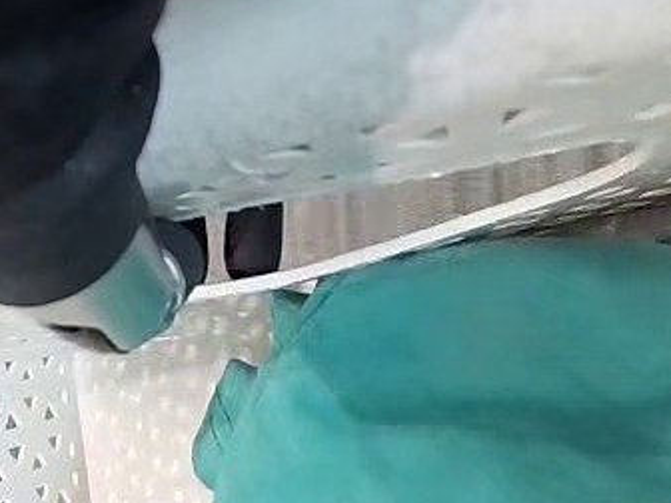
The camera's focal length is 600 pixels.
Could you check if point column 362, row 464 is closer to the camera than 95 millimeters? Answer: Nope
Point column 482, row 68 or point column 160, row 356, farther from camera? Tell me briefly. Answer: The more distant is point column 160, row 356.
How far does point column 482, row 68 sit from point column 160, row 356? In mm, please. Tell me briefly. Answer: Somewhere around 222 millimeters.
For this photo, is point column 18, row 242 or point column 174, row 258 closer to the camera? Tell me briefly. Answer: Point column 18, row 242 sits closer.
